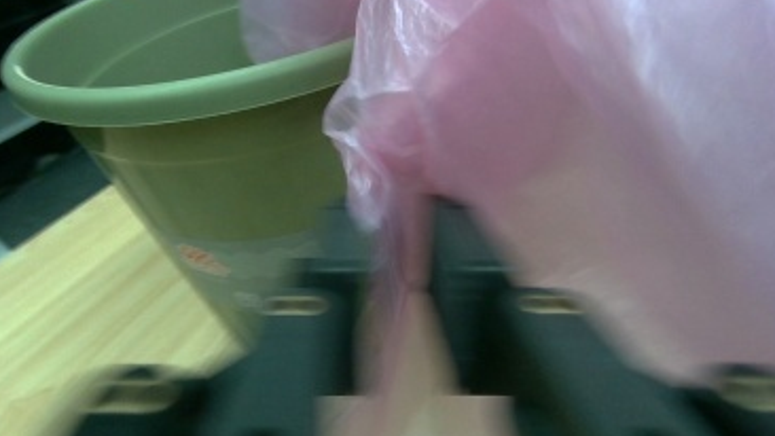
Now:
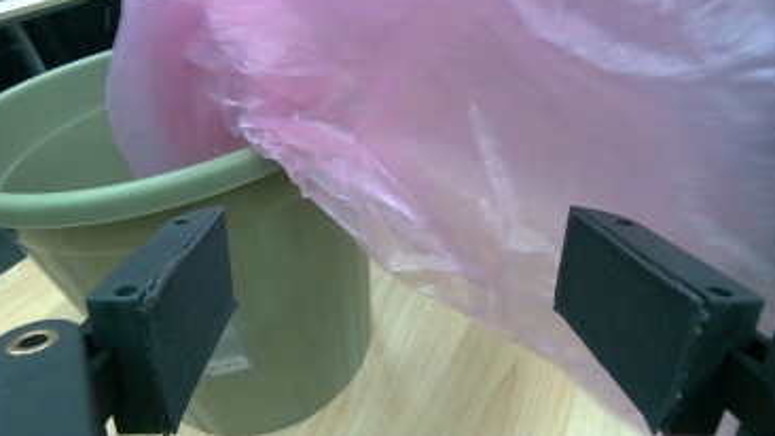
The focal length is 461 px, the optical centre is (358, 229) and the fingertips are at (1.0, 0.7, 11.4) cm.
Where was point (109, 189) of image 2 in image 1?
[221, 75]
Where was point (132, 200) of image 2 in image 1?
[247, 87]
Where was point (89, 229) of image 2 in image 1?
[182, 132]
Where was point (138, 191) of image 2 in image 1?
[259, 75]
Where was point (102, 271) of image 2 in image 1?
[190, 186]
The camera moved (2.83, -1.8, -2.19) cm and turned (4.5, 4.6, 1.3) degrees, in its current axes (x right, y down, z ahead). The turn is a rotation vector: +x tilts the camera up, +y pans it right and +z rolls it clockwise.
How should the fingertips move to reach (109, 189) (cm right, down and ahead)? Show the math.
Same point in image 1: (221, 75)
Lens distortion: small
With the camera's turn undone = (221, 75) rotated by (-4.5, -4.6, -1.3) degrees = (180, 114)
Shift in y = 114 - 189 = -75 px
Pixels from centre = 114 - 229 = -115 px
Depth = (focal length · move down - pixels from centre · move ahead) / shift = (461 · (-1.8) - (-115) · (-2.19)) / (-75) = (-829.8 - 251.85) / (-75) = -1081.65 / (-75) = 14.4 cm
Right of the camera = (x - centre x) · depth / focal length = (109 - 358) · 14.4 / 461 = -7.8 cm
Down from the camera = (y - centre y) · depth / focal length = (189 - 229) · 14.4 / 461 = -1.2 cm
Offset = (right, down, depth) - fingertips = (-7.8, -1.2, 14.4) - (1.0, 0.7, 11.4) = (-8.8, -1.9, 3.0) cm
Is that point where the fingertips would close? no
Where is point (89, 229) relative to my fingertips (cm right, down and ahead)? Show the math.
Same point in image 1: (182, 132)
Lens distortion: small
With the camera's turn undone = (182, 132) rotated by (-4.5, -4.6, -1.3) degrees = (139, 171)
Shift in y = 171 - 229 = -58 px
Pixels from centre = 171 - 229 = -58 px
Depth = (focal length · move down - pixels from centre · move ahead) / shift = (461 · (-1.8) - (-58) · (-2.19)) / (-58) = (-829.8 - 127.02) / (-58) = -956.82 / (-58) = 16.5 cm
Right of the camera = (x - centre x) · depth / focal length = (89 - 358) · 16.5 / 461 = -9.6 cm
Down from the camera = (y - centre y) · depth / focal length = (229 - 229) · 16.5 / 461 = 0.0 cm
Offset = (right, down, depth) - fingertips = (-9.6, 0.0, 16.5) - (1.0, 0.7, 11.4) = (-10.6, -0.7, 5.1) cm
Is that point where the fingertips would close? no
